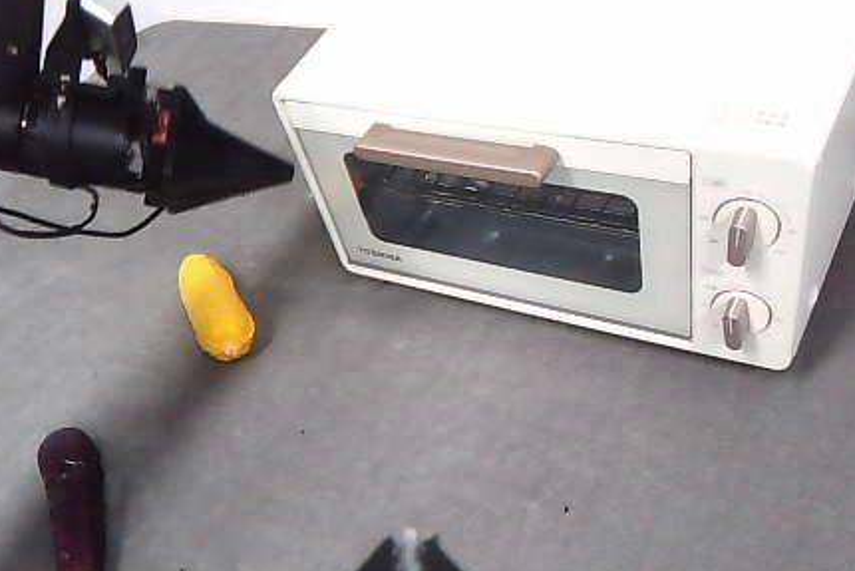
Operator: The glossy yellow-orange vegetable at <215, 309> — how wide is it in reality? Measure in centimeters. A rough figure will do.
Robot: 5 centimeters
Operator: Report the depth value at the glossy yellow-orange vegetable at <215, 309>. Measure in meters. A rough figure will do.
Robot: 0.75 meters
